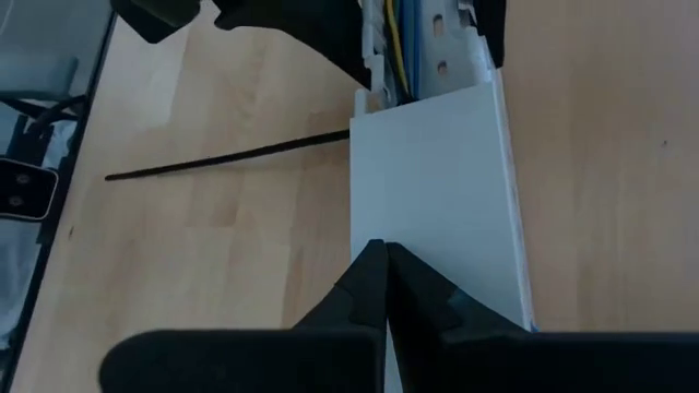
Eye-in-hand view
<question>How much further from the lens than the point at 372,249 is the point at 668,137? A rough figure will do.</question>
<answer>3cm farther.</answer>
<question>What depth does the camera see the point at 428,286 at? A rough figure will do.</question>
<answer>It's 8cm away.</answer>
<question>Please verify whether the lens is less than 6.7cm from the point at 521,49. Write 1 for yes and 0 for no.</question>
<answer>0</answer>
<question>Would you say the point at 628,192 sits under 9cm away from the camera? Write 1 for yes and 0 for no.</question>
<answer>0</answer>
